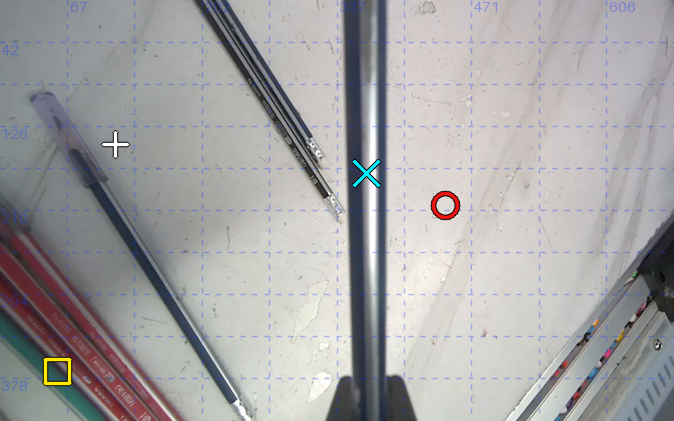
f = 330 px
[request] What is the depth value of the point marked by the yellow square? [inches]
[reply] 7.3in
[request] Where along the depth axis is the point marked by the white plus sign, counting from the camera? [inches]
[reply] 7.6in
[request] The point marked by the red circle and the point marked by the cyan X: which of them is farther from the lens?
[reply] The point marked by the red circle
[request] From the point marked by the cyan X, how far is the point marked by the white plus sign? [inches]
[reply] 7.1in
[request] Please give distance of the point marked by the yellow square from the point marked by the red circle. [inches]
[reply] 9.5in
